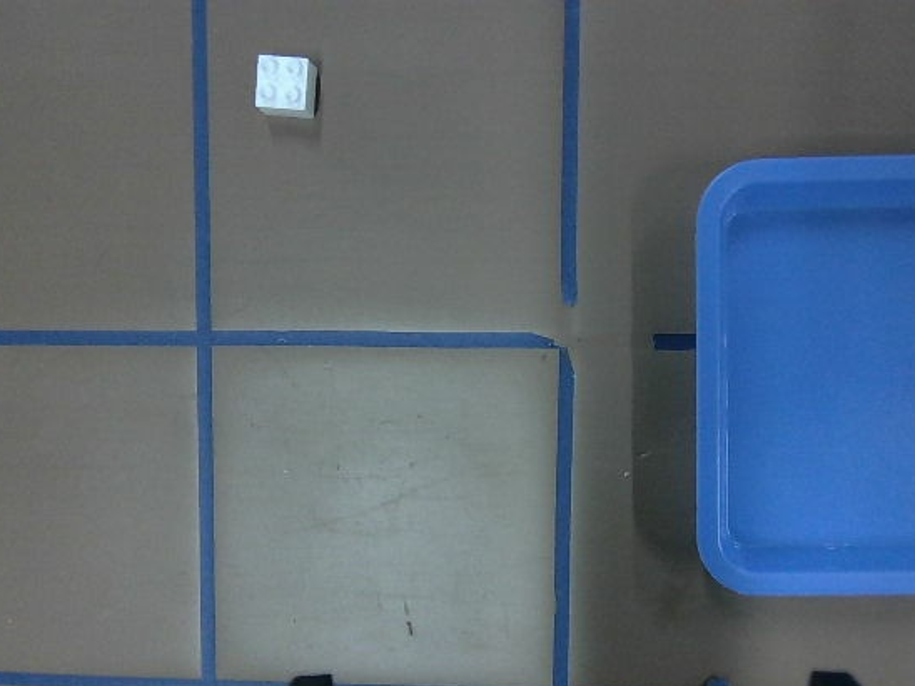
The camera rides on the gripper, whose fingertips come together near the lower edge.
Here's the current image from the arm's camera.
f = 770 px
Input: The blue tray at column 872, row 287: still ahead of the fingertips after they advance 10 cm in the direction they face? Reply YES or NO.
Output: YES.
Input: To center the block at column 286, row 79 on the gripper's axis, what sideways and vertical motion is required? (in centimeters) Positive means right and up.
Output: -15.7, 22.1
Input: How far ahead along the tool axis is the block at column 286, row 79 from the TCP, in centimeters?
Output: 34.5
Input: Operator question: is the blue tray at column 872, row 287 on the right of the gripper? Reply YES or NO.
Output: YES.
